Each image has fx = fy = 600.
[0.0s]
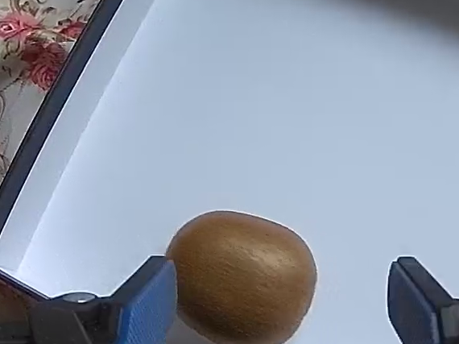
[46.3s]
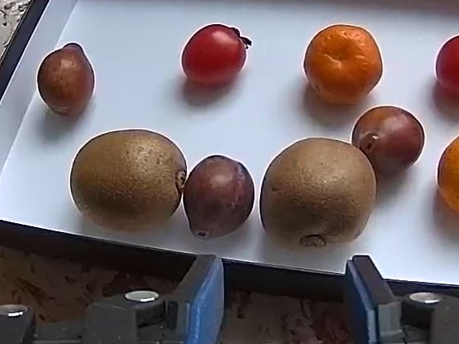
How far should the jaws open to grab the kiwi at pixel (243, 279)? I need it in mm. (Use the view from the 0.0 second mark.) The estimated width of the kiwi at pixel (243, 279) is 56mm.
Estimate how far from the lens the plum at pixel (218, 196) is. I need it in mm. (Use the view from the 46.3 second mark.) Measured from the camera, the plum at pixel (218, 196) is 271mm away.
